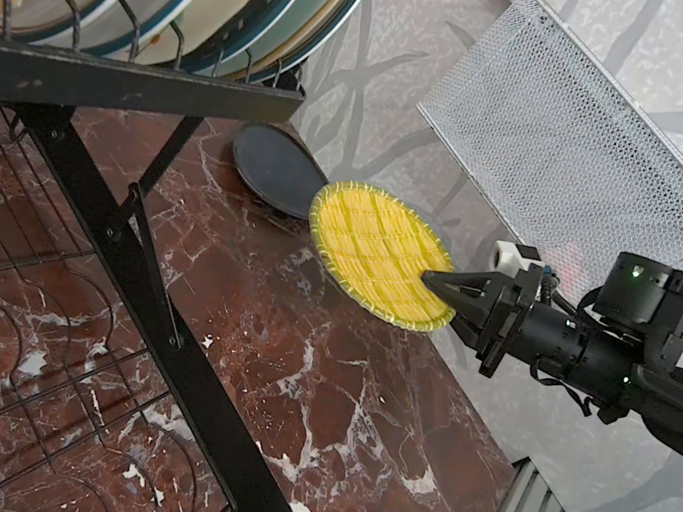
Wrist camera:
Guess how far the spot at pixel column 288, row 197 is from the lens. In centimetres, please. around 70.5 cm
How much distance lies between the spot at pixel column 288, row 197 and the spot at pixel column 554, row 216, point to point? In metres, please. around 0.355 m
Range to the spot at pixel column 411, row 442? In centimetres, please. around 61.0 cm
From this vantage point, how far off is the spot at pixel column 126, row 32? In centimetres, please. around 17.7 cm
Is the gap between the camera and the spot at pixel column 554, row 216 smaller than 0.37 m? no
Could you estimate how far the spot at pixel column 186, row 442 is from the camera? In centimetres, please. around 39.1 cm
